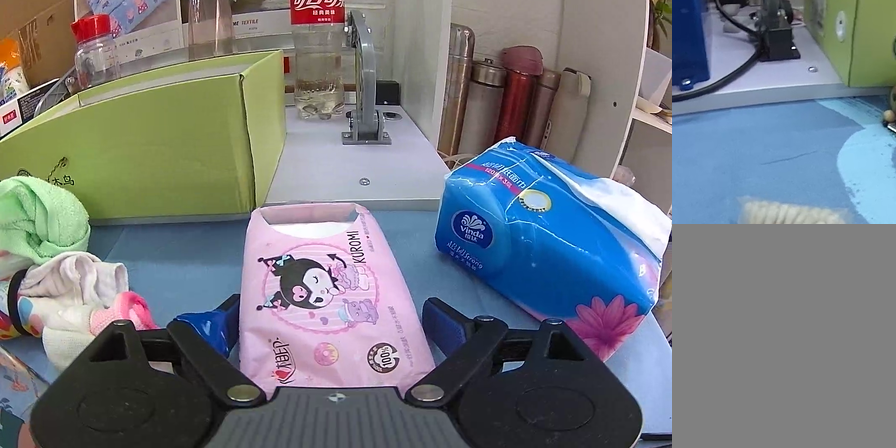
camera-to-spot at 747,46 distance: 317 mm
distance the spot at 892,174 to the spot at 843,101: 87 mm
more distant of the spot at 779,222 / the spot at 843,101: the spot at 843,101
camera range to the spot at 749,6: 442 mm
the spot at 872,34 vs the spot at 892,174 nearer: the spot at 892,174
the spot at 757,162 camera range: 201 mm
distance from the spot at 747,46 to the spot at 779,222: 217 mm
